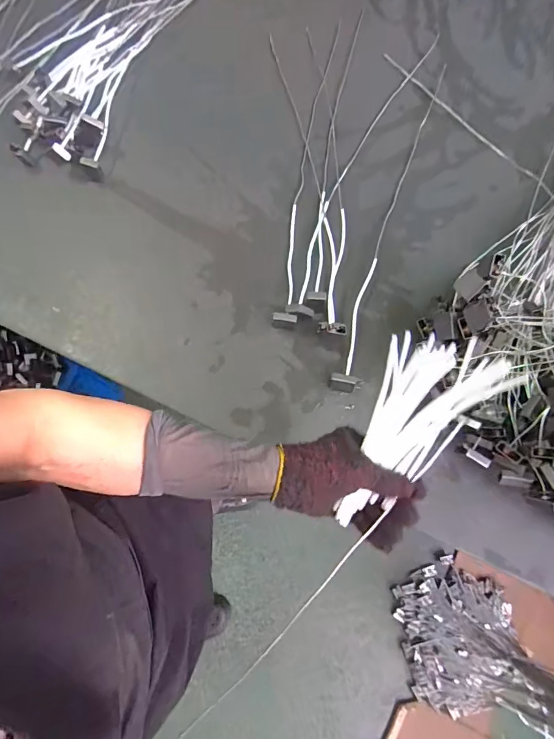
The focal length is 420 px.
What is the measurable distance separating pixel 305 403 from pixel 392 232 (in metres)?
0.291

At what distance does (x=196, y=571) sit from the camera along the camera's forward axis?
2.136 feet

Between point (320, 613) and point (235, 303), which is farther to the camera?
point (320, 613)

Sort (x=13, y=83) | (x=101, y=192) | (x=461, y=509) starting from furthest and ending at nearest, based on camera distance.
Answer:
(x=13, y=83) → (x=101, y=192) → (x=461, y=509)

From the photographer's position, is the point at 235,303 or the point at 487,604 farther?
the point at 487,604

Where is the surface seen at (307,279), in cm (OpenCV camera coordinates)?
(4.2, -12.5, 58.2)

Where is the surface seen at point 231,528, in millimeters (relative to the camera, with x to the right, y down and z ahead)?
(-136, 469, 1242)

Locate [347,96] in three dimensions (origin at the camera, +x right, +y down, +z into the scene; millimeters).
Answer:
(120, -462, 711)

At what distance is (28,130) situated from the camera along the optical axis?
66.5 cm

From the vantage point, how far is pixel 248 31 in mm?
738

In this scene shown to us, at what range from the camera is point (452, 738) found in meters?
1.076

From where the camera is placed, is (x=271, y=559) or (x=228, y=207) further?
(x=271, y=559)

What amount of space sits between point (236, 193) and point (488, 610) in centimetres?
122.6

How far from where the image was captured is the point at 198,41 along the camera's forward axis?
732mm

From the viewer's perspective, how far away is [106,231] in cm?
64.2

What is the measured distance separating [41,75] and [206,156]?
1.013 ft

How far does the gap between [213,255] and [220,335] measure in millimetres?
125

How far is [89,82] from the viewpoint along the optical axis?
722 mm

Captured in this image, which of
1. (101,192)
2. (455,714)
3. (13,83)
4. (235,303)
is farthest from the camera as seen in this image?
(455,714)

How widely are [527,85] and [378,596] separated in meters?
1.217

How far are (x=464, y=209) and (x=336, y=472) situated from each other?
0.479m

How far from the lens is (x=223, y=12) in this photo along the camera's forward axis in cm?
73.9

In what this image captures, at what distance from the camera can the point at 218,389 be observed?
22.74 inches
